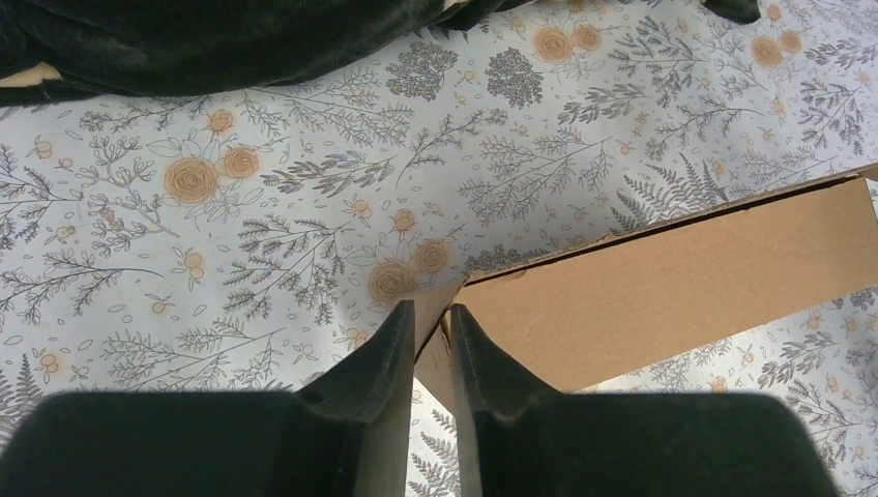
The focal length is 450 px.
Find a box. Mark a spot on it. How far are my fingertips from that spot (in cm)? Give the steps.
Where the fingertips would meet: pixel (434, 309), depth ≈ 14.9 cm
Box: pixel (730, 266), depth ≈ 22.8 cm
Ahead = object depth − fingertip depth = 22.8 − 14.9 = 7.9 cm
Right of the fingertips ≈ 15.2 cm
Down from the fingertips ≈ -1.2 cm
Straight-line distance = √(ahead² + right² + down²) = √(7.9² + 15.2² + (-1.2)²) = 17.2 cm
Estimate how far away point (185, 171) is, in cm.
35.6
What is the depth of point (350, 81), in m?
0.396
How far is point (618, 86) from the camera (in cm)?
45.2
